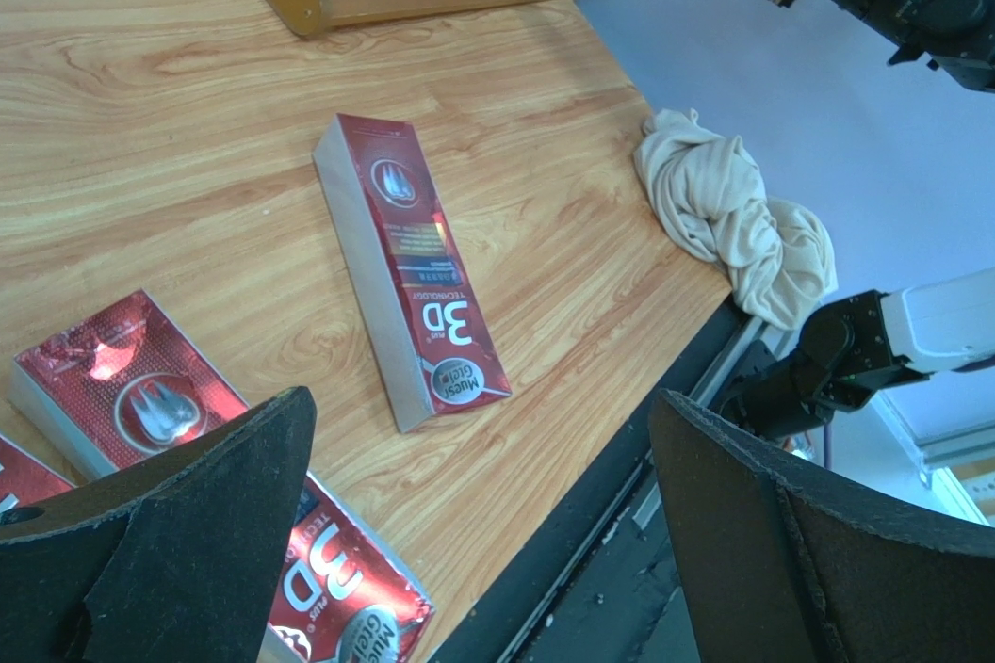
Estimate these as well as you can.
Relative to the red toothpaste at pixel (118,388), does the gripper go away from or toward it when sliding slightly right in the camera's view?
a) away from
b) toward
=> a
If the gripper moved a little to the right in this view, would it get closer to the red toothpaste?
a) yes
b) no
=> b
